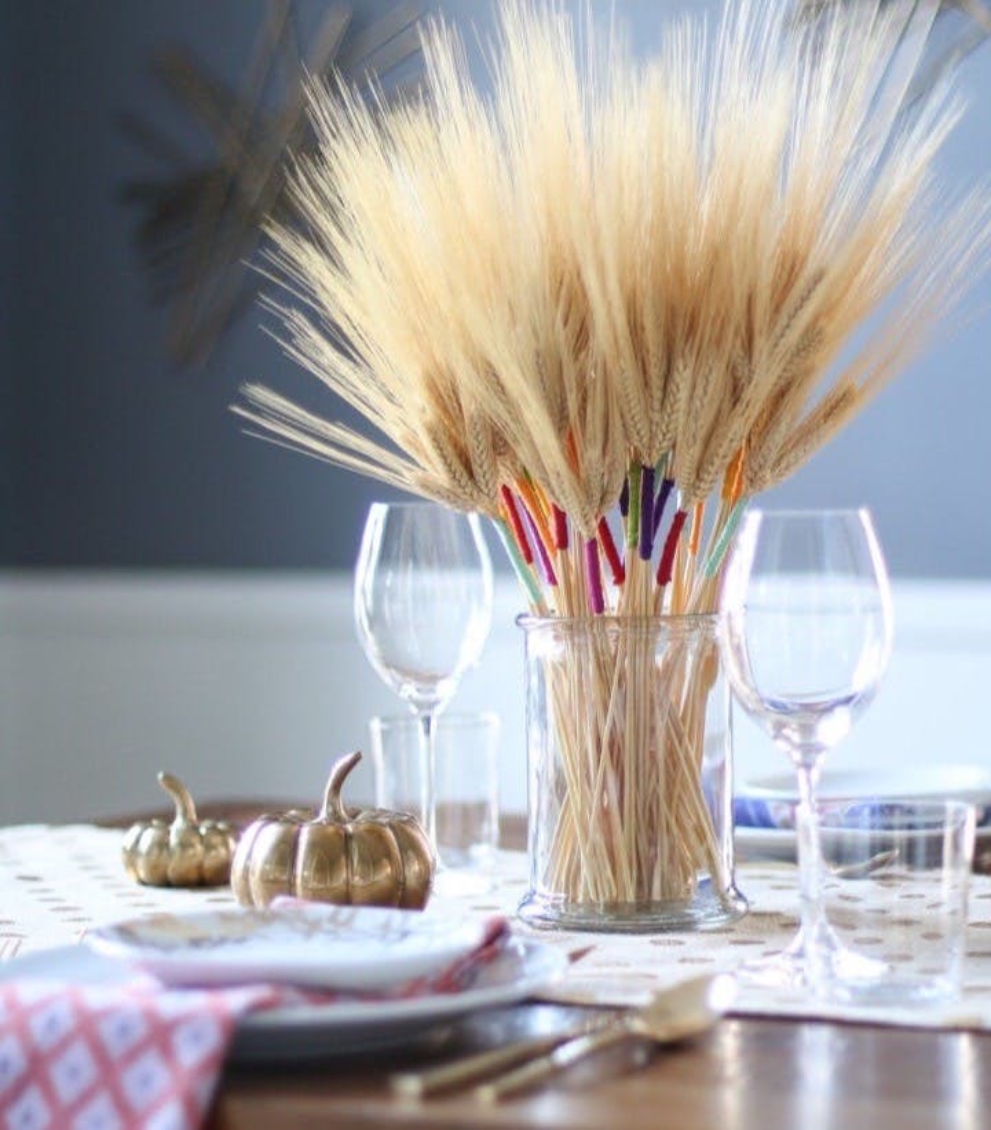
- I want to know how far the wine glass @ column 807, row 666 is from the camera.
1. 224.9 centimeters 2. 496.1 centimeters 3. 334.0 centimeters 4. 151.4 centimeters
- 4. 151.4 centimeters
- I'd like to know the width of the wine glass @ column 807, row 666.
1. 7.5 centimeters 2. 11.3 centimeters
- 1. 7.5 centimeters
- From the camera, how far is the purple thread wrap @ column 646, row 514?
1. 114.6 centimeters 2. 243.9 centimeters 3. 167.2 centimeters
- 3. 167.2 centimeters
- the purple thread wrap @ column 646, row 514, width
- 0.6 centimeters
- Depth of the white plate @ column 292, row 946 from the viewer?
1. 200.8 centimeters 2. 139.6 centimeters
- 2. 139.6 centimeters
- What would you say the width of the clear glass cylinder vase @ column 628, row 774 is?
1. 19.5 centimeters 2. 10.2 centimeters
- 2. 10.2 centimeters
